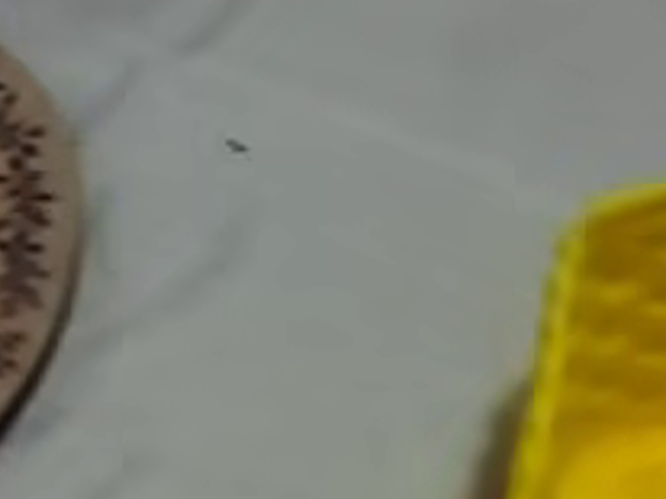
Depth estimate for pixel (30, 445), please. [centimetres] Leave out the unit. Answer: 37.9
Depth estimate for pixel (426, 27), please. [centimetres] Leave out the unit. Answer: 53.9
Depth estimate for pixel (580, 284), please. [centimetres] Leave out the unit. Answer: 33.4
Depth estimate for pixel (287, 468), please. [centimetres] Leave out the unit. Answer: 38.5
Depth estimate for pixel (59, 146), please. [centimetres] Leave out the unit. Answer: 45.2
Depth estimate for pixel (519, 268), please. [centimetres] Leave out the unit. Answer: 45.1
